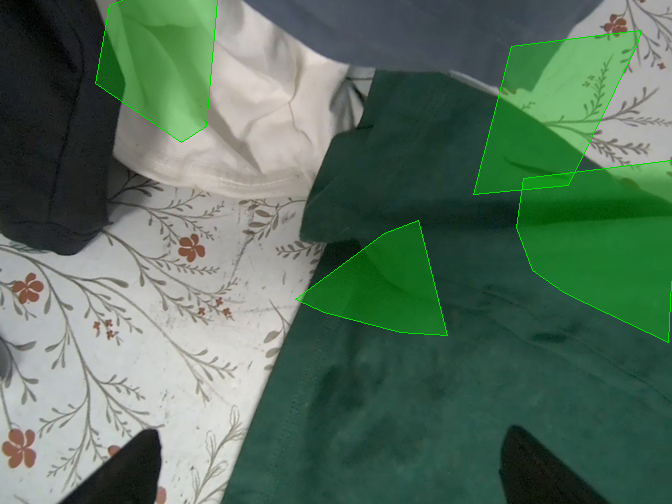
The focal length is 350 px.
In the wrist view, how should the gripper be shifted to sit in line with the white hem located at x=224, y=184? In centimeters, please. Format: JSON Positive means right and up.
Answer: {"right_cm": -5.1, "up_cm": 3.7}
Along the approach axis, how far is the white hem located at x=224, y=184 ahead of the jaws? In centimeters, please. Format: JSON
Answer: {"estimate_cm": 11.2}
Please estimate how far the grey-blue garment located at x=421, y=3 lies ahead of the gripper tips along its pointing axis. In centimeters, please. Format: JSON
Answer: {"estimate_cm": 5.4}
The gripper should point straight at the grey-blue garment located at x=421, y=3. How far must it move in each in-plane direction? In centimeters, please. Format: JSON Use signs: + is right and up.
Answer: {"right_cm": 2.7, "up_cm": 10.3}
